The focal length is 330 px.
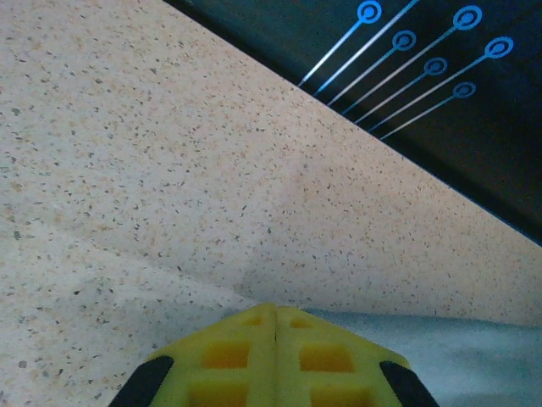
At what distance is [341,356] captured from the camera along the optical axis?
0.070 metres

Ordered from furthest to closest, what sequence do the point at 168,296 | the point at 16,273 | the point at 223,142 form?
the point at 223,142, the point at 168,296, the point at 16,273

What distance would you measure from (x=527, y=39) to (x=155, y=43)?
27.0 centimetres

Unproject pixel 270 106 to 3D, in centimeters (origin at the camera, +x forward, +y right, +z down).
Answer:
(28.5, 0.0, -8.3)

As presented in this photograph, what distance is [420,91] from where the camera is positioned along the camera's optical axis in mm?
292

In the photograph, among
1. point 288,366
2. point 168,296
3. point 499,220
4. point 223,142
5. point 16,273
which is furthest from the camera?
point 499,220

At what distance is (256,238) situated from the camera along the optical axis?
0.809ft

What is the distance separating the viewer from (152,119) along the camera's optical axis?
23.2 centimetres

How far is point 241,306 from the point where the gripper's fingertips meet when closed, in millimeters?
142

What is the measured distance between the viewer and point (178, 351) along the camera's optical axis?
0.219 ft

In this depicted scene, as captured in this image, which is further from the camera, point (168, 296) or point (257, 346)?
point (168, 296)

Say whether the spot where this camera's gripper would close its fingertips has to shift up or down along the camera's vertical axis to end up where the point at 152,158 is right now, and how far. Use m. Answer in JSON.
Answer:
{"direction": "up", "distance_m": 0.065}

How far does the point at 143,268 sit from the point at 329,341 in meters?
0.162

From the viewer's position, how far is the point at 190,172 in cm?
23.6

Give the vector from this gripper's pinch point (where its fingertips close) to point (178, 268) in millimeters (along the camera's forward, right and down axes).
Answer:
(122, -62, 8)

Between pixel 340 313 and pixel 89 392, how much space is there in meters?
0.178

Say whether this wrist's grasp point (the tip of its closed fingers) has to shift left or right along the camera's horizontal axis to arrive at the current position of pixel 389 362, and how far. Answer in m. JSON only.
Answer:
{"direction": "right", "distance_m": 0.021}

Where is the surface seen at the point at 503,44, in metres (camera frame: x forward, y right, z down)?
(0.238, 0.170, -0.116)

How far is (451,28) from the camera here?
0.237 meters

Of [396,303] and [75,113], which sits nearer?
[75,113]

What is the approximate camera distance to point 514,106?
28.4 centimetres

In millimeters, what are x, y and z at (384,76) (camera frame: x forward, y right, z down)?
(288, 100, -111)

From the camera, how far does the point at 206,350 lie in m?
0.070

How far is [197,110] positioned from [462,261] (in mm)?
316

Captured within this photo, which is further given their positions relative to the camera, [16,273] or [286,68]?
[286,68]

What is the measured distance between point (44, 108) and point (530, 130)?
393 millimetres

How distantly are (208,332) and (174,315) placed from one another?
0.146 metres
